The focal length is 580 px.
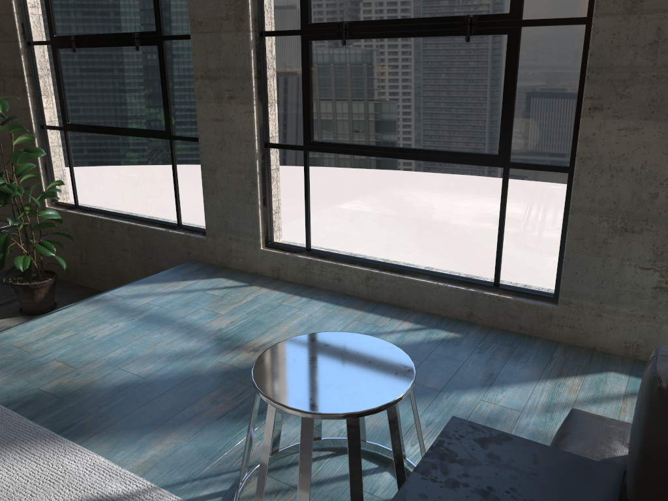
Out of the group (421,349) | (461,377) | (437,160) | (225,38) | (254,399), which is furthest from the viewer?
(225,38)

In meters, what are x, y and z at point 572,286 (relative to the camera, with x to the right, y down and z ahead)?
(1.10, 0.16, 2.66)

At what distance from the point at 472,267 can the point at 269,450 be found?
180 centimetres

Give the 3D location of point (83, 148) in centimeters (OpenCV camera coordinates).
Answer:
(-191, -78, 440)

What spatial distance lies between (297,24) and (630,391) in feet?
7.92

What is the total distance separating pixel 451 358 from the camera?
8.58ft

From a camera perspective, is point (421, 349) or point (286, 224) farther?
point (286, 224)

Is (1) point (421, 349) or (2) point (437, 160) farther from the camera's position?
(2) point (437, 160)

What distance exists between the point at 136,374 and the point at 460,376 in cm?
139

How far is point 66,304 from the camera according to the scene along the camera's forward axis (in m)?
4.39

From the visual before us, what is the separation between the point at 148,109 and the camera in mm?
3921

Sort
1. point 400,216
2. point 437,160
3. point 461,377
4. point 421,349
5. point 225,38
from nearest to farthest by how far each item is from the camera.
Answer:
point 461,377, point 421,349, point 437,160, point 400,216, point 225,38

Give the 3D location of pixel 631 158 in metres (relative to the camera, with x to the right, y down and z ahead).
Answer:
(1.23, -0.38, 2.40)

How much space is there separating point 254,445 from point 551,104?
6.24ft

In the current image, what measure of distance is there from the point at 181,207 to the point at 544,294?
2.45 meters

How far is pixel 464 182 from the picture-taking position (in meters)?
2.88

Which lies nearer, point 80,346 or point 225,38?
point 80,346

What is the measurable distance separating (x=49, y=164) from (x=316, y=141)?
2620 millimetres

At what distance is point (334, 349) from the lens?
168 cm

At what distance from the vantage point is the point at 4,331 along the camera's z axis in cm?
326

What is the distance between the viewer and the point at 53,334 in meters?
2.88

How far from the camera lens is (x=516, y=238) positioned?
2.81 m

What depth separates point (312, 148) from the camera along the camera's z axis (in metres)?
3.29
